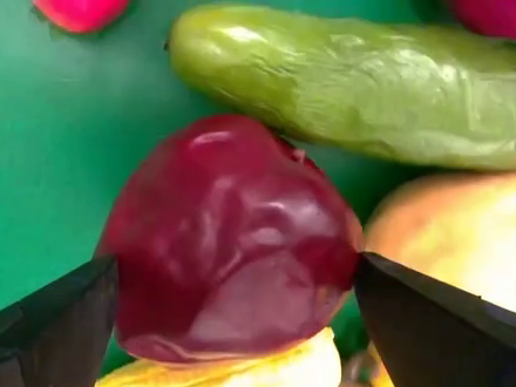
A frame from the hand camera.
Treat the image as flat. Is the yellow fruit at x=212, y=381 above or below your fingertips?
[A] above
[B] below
B
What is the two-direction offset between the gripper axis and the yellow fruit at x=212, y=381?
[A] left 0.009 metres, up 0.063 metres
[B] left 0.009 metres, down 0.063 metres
B
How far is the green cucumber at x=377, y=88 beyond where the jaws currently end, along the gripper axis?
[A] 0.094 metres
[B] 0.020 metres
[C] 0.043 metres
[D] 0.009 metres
B
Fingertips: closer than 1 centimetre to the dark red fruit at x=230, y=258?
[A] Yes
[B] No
B
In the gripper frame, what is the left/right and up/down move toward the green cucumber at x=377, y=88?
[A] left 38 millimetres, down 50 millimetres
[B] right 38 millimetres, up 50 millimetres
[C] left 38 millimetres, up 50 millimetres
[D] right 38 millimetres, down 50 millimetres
B
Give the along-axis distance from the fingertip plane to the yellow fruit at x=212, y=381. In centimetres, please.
2.3 centimetres
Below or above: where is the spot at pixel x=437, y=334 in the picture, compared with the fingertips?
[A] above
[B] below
B
